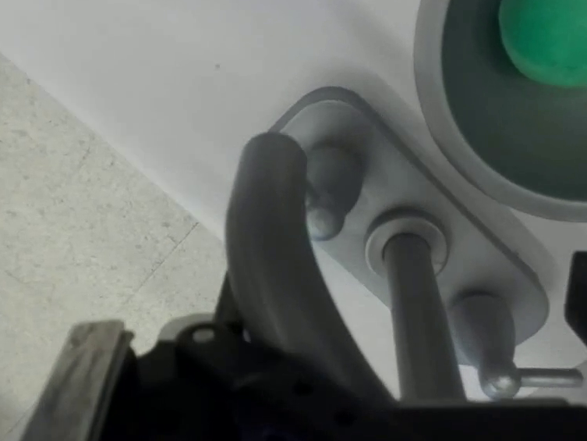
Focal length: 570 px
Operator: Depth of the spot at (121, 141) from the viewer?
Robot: Roughly 11.2 in.
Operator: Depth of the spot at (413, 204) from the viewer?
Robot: Roughly 10.2 in.
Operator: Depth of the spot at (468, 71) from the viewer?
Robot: Roughly 9.8 in.
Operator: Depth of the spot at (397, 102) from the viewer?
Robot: Roughly 10.1 in.
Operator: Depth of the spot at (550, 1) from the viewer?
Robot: Roughly 9.2 in.
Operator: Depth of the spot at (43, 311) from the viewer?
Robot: Roughly 41.2 in.
